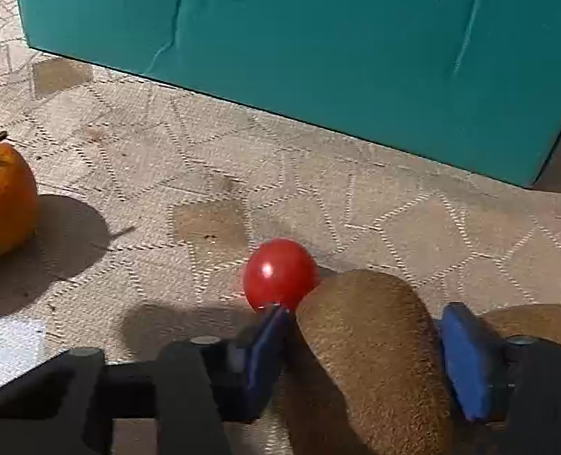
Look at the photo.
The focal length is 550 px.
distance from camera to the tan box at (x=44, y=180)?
I can't answer that: there isn't a tan box in the photo.
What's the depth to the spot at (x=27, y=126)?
Maybe 24.2 centimeters.
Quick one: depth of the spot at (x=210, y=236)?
Its depth is about 20.9 centimeters.
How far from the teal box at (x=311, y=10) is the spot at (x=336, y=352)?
It's about 14.4 centimeters.
